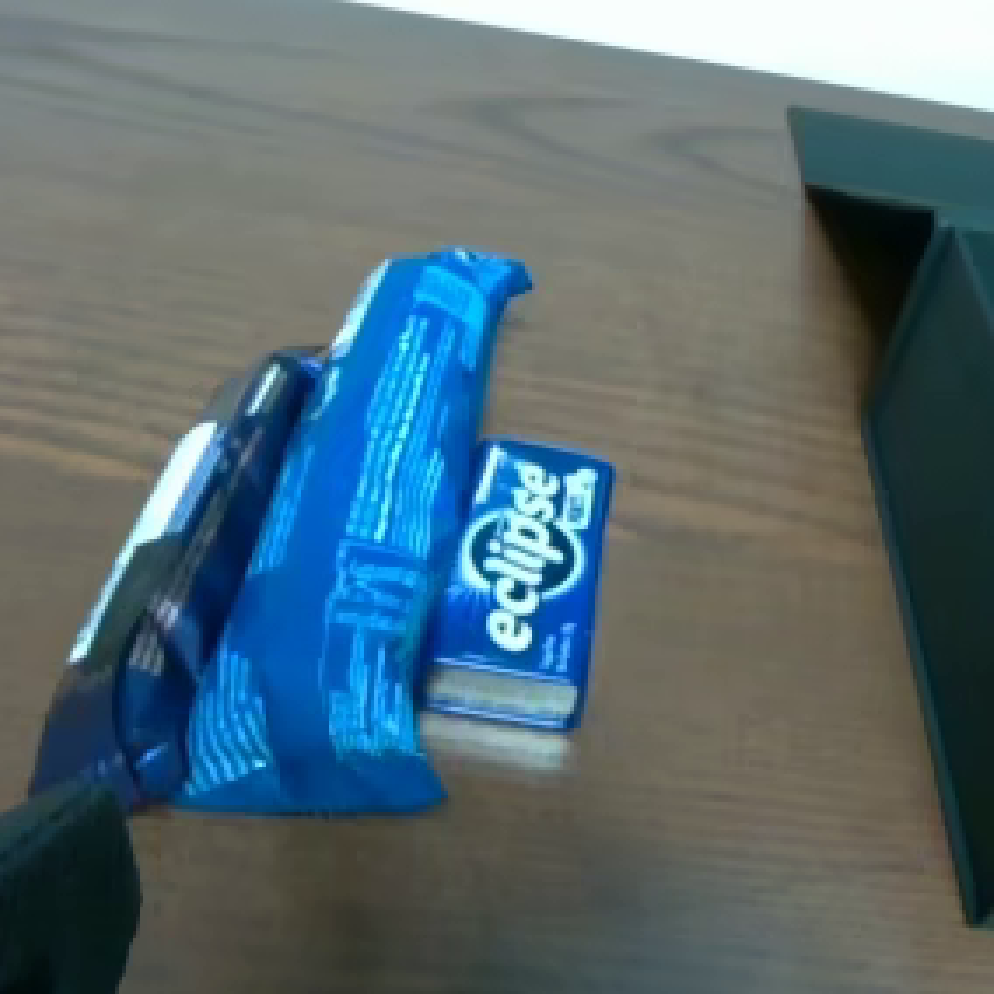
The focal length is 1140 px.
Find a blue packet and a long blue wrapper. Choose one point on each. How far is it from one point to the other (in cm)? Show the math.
Blue packet: pixel (516, 617), depth: about 27.4 cm
Long blue wrapper: pixel (306, 726), depth: about 23.3 cm
Difference across the image: about 4.2 cm
Depth difference = 27.4 - 23.3 = 4.1 cm
Straight-line distance = sqrt(difference across the image^2 + depth difference^2) = sqrt(4.2^2 + 4.1^2) = 5.9 cm
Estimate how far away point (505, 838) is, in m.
0.256
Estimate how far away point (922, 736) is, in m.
0.298
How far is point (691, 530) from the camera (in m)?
0.340
